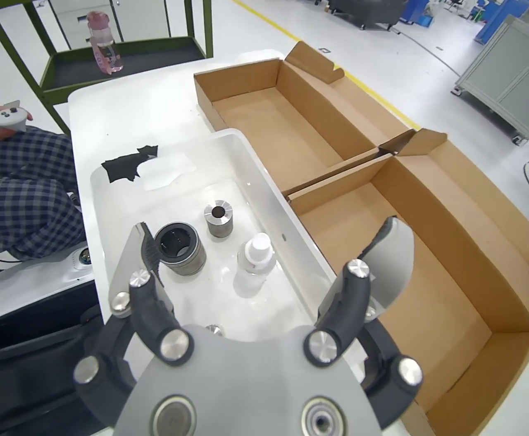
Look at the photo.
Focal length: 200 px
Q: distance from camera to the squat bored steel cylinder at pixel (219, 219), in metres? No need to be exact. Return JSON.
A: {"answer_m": 0.26}
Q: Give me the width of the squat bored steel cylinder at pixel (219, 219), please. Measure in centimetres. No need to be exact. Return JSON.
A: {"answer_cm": 4}
